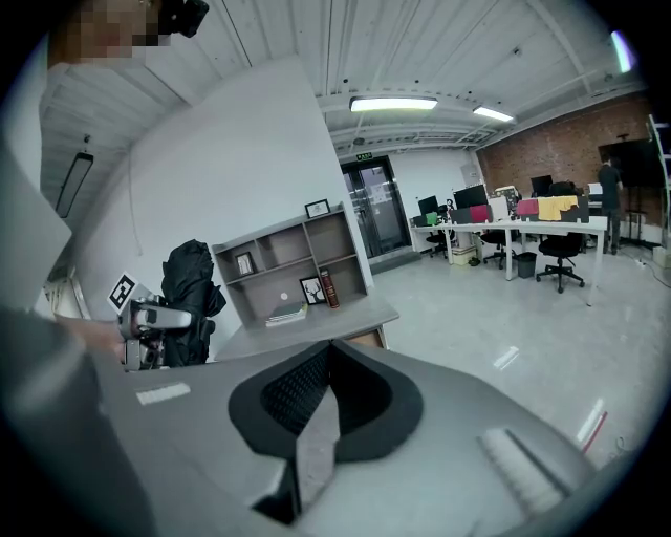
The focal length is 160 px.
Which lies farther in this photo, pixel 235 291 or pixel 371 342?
pixel 235 291

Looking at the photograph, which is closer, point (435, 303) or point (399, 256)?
point (435, 303)

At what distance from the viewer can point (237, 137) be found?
89.0cm

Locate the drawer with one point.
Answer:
[364,340]

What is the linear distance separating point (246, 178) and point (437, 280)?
9.238 feet

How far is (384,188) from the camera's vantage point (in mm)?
3623

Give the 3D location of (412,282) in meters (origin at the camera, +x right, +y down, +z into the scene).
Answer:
(1.410, 0.326, 2.542)

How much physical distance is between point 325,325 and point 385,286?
2217 millimetres

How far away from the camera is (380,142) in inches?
119.53

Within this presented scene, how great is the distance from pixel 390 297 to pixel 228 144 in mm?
2647

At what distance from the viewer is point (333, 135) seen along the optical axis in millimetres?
2234

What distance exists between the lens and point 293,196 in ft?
3.268

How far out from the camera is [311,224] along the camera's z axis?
40.70 inches

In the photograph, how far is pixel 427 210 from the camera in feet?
9.774

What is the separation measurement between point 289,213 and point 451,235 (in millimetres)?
3235

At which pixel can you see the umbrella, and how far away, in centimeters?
[189,283], 20.2 centimeters

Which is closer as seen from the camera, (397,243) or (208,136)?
(208,136)

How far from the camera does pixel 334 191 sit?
3.311 ft

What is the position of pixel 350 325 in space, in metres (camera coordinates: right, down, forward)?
(0.096, 0.302, 0.737)
